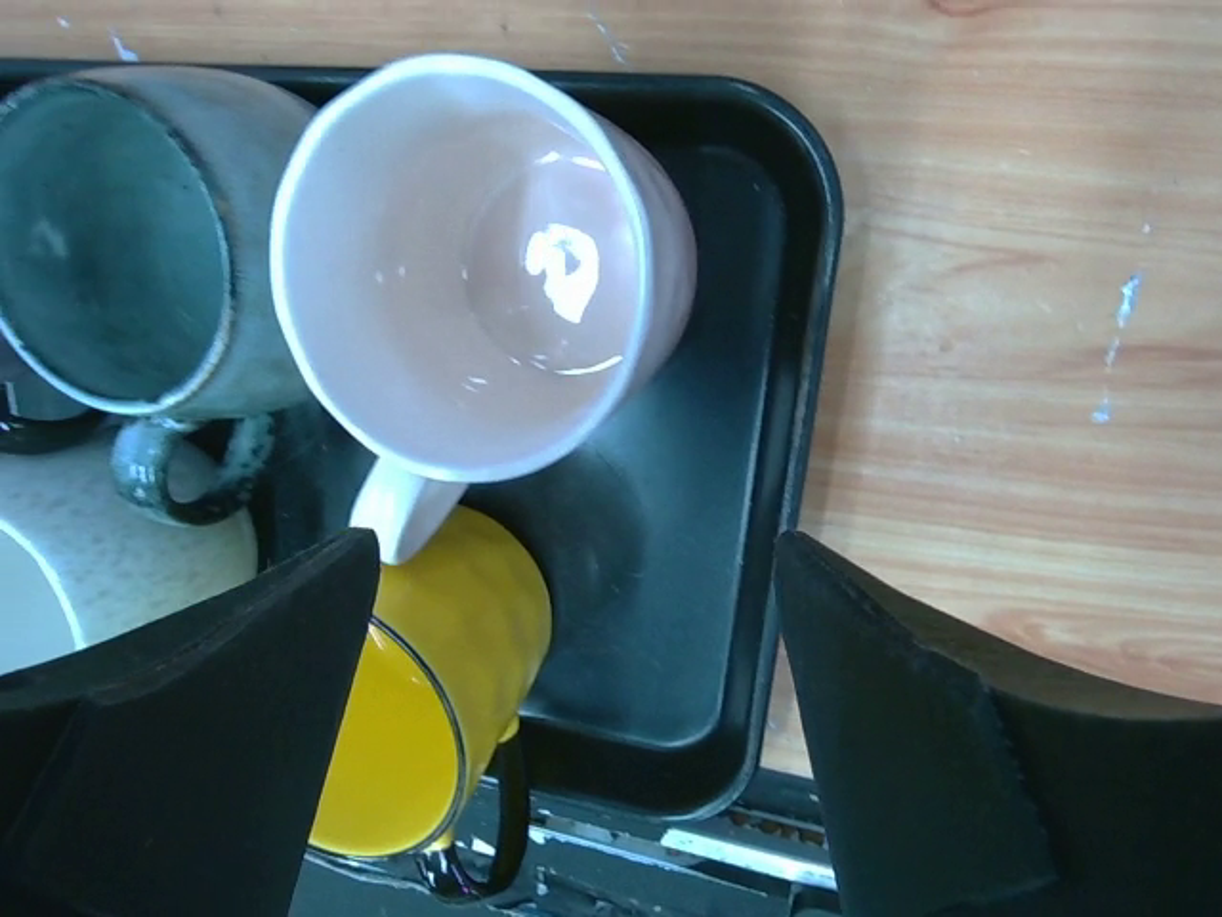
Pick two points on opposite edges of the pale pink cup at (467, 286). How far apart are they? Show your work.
Actual span ≈ 8.8 cm
Opposite edges: (342, 96), (574, 448)
Span in pixels = sqrt((574 - 342)^2 + (448 - 96)^2) = 422 px
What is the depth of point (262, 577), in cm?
11.4
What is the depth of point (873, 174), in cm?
21.0
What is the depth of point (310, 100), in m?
0.228
